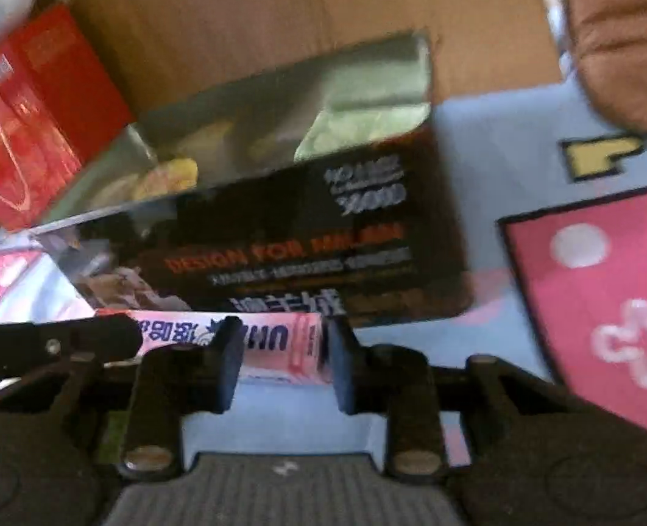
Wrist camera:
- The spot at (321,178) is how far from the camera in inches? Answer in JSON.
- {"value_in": 5.6}
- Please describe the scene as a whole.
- The view looks past the dark jaws of a gripper towards a pink packet lying on a light blue surface with colourful printed designs. Behind the packet stands an open black box with orange and white printing, and a red object is visible at the upper left. A brown wooden-looking surface and part of a brown object appear along the top.
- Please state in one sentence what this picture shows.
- A black gripper is positioned around a small pink packet with dark lettering, in front of an open black box.
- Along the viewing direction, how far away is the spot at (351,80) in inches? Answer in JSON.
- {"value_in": 9.4}
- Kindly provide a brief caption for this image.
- Gripper at a pink packet beside an open black box
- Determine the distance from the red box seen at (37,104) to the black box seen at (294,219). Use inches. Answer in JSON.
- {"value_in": 12.6}
